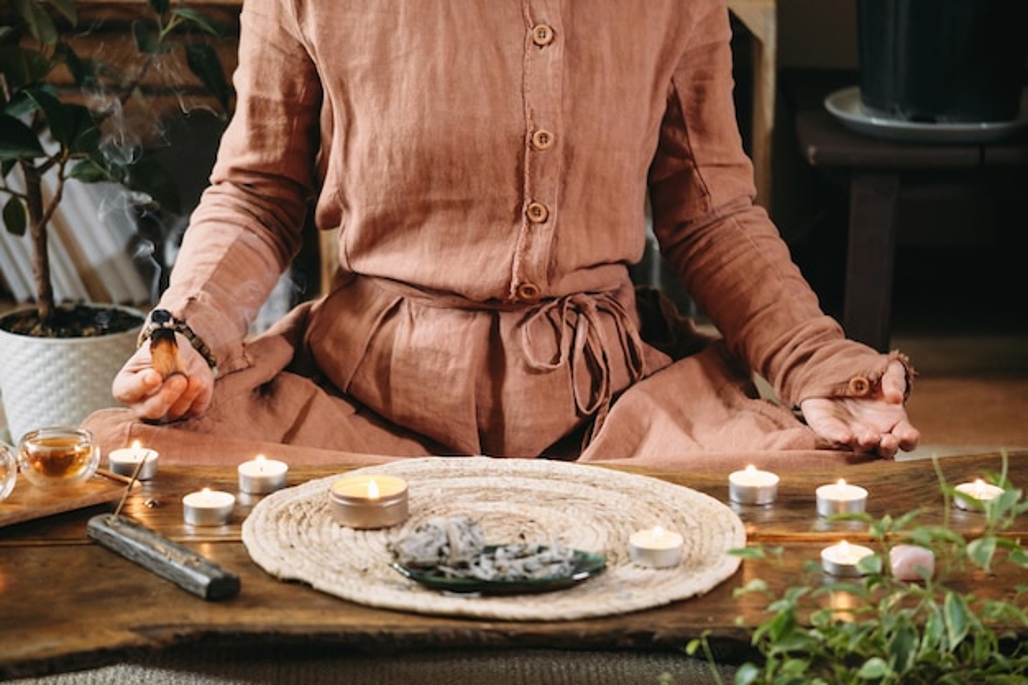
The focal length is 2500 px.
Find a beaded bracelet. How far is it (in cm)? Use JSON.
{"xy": [178, 327], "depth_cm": 208.0}
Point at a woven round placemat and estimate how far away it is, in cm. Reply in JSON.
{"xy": [504, 516], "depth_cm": 182.6}
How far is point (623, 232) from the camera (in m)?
2.22
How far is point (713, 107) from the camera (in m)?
2.27
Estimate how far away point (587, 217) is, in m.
2.19
